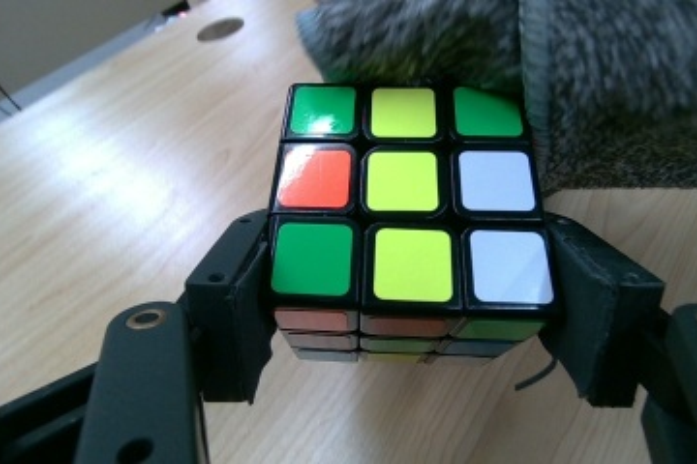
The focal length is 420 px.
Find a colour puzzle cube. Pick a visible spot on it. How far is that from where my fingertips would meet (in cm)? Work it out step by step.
Where the fingertips would meet: at (395, 239), depth: about 11.2 cm
Colour puzzle cube: at (413, 275), depth: about 7.1 cm
Ahead = object depth - fingertip depth = 7.1 - 11.2 = -4.1 cm
Right of the fingertips: about 0.0 cm
Down from the fingertips: about 0.5 cm
Distance = sqrt(ahead^2 + right^2 + down^2) = sqrt((-4.1)^2 + 0.0^2 + 0.5^2) = 4.1 cm
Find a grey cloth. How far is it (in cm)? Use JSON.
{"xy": [639, 72], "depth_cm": 8.8}
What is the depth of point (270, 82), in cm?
32.5
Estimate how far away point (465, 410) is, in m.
0.146
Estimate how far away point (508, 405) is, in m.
0.145
